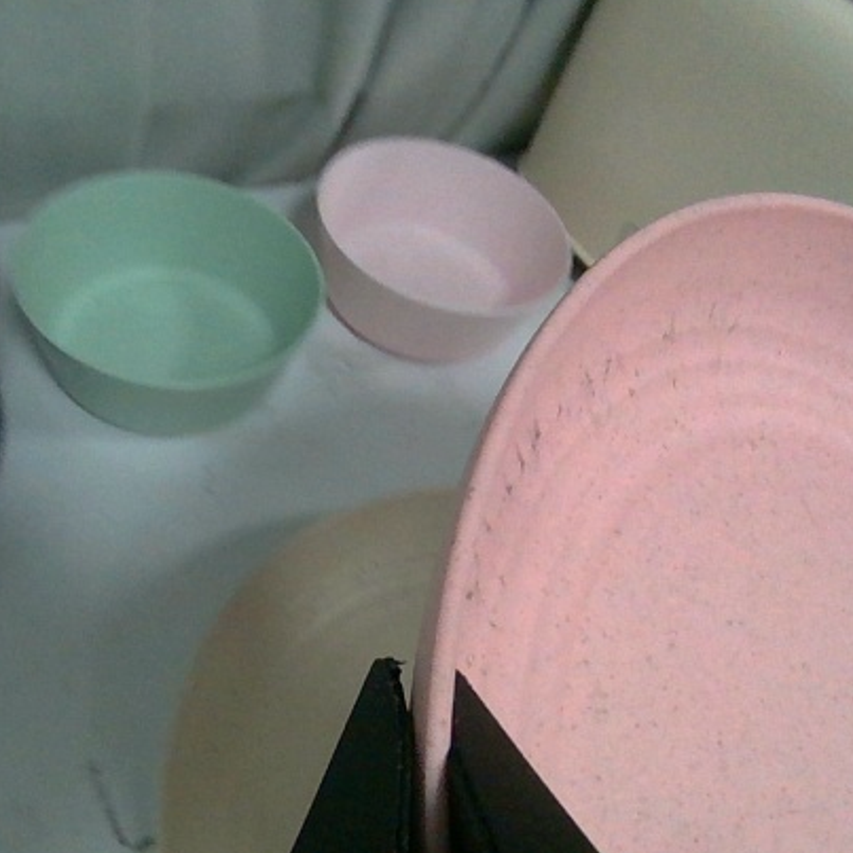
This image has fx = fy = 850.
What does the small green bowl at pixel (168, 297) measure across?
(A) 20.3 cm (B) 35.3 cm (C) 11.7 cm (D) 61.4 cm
(C)
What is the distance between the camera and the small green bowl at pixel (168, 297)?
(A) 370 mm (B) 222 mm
(A)
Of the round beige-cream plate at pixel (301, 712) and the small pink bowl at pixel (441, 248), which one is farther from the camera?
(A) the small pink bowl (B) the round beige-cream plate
(A)
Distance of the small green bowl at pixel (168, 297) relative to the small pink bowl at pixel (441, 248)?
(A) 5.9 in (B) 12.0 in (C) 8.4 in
(A)
